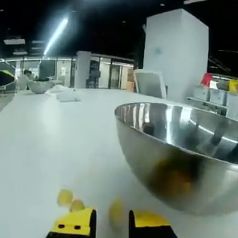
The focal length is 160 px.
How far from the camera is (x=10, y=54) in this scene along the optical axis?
5.432m

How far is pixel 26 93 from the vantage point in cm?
112.6

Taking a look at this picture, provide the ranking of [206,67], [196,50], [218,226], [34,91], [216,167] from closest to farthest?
[216,167], [218,226], [34,91], [196,50], [206,67]

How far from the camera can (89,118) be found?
0.471 metres

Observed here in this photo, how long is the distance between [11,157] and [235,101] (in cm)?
254.4

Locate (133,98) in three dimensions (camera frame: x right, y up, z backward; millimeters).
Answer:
(101, 144, -1116)

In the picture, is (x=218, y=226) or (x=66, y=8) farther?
(x=66, y=8)

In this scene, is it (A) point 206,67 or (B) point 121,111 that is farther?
(A) point 206,67

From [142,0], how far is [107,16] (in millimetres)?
1257

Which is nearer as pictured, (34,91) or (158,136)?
(158,136)

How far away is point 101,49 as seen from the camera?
5695mm

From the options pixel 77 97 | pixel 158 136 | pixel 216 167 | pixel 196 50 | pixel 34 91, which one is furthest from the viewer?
pixel 196 50

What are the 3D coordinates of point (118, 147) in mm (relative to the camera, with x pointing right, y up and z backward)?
(-1, -51, -281)

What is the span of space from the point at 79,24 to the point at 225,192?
521.5cm

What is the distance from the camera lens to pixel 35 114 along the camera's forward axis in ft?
1.535

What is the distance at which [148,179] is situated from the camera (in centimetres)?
10.7

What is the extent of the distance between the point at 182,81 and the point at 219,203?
302.1 cm

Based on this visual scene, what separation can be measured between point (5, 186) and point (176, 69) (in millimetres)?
3141

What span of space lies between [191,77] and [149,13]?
193.5 centimetres

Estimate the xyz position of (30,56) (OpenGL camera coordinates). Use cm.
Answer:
(-383.0, 285.0, -581.0)

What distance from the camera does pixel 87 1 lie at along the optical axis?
2.864 metres

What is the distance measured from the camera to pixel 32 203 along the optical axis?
0.123m

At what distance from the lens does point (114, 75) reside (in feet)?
20.399
